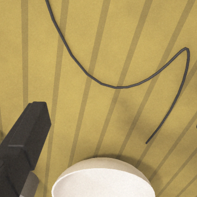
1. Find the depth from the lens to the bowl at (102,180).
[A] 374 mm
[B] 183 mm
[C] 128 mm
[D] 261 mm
[A] 374 mm
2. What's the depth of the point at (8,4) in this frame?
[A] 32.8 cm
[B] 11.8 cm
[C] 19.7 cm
[C] 19.7 cm
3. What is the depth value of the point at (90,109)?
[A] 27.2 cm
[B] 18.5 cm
[A] 27.2 cm
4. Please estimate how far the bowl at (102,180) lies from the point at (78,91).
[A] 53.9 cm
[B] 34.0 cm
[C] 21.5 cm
[C] 21.5 cm
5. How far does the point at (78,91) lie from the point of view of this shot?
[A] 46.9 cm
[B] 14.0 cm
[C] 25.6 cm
[C] 25.6 cm
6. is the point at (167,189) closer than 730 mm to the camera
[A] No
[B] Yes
[B] Yes
